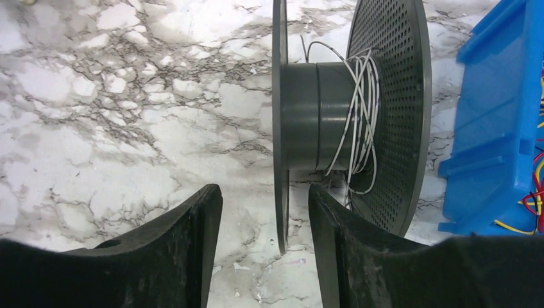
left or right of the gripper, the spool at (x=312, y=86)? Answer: right
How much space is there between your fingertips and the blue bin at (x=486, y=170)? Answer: approx. 18.2cm
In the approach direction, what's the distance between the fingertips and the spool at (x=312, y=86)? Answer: approx. 6.5cm
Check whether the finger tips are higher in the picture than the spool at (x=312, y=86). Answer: no
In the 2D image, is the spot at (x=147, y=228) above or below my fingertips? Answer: below
